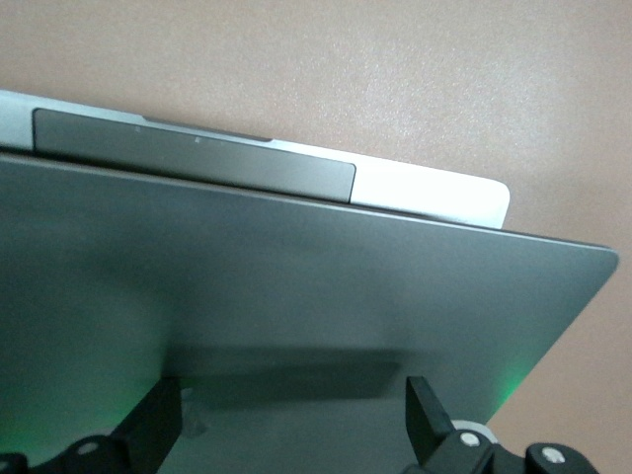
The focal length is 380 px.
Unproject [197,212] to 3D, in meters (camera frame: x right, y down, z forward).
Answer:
(-0.038, -0.009, 0.121)

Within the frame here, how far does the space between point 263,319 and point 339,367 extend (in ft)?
0.144

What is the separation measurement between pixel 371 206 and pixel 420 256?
49 millimetres

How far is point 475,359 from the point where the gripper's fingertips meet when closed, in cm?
8.6

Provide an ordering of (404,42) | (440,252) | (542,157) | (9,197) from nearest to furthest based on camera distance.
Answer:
(9,197), (440,252), (404,42), (542,157)

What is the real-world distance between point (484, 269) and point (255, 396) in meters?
0.110

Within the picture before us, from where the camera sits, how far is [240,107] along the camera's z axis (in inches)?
6.65

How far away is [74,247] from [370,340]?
0.376ft

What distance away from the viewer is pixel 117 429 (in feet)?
0.377

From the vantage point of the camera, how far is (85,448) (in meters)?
0.102

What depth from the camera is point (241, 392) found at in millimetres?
163

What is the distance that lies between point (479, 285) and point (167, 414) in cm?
13.1

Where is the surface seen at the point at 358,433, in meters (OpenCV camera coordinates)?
(0.020, 0.097, 0.192)

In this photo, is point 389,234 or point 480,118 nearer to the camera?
point 389,234

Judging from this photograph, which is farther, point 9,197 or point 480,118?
point 480,118

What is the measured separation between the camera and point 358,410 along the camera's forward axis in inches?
7.19

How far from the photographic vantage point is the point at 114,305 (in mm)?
131

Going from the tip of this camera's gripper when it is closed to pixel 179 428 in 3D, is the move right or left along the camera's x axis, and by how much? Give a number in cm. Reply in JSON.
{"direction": "left", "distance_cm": 4.4}

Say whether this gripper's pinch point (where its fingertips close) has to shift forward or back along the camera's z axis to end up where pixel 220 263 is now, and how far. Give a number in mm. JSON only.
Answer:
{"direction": "back", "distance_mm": 33}

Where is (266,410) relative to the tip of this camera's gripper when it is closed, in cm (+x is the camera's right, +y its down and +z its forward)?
(-1.3, 1.3, 0.6)

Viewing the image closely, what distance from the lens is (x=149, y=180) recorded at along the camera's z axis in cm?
11.4

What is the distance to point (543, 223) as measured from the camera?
0.212 metres

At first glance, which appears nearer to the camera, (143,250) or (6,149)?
(143,250)

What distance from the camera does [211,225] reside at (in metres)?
0.124

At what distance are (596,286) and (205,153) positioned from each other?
0.605 feet

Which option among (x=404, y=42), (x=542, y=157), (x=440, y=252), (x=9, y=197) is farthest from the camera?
(x=542, y=157)

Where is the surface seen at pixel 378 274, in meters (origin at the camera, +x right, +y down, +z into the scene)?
(0.023, 0.012, 0.146)
